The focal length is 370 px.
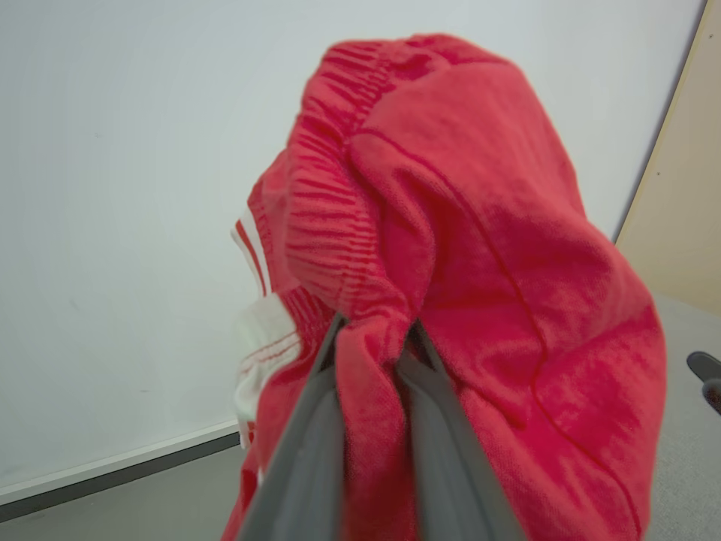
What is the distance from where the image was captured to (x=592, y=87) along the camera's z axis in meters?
1.023

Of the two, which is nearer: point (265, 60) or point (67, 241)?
point (67, 241)

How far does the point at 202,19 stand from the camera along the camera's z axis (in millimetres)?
497

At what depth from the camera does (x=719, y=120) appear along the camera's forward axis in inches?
36.43

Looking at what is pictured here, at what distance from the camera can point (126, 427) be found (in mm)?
627

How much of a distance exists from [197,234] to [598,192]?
135.5 centimetres

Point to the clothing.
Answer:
(457, 249)

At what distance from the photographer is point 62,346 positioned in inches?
20.91

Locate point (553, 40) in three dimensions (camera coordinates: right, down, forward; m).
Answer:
(0.474, -0.564, 0.885)

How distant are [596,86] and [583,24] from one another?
0.184m

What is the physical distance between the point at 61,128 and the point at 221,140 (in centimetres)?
19.5

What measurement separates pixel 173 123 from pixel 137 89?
0.183 feet

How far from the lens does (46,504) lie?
57.6cm

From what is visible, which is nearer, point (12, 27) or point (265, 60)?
point (12, 27)

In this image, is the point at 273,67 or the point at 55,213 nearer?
the point at 55,213

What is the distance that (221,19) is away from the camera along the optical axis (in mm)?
509

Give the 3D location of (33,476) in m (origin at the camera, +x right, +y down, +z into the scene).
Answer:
(-0.531, 0.333, 0.562)

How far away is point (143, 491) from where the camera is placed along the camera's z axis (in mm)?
671
